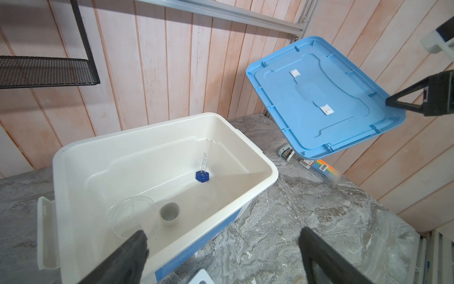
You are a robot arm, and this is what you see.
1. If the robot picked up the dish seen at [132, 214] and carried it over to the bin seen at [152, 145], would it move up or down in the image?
Up
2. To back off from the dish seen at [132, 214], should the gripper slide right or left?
Right
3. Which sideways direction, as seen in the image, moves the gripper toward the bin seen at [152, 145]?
Left
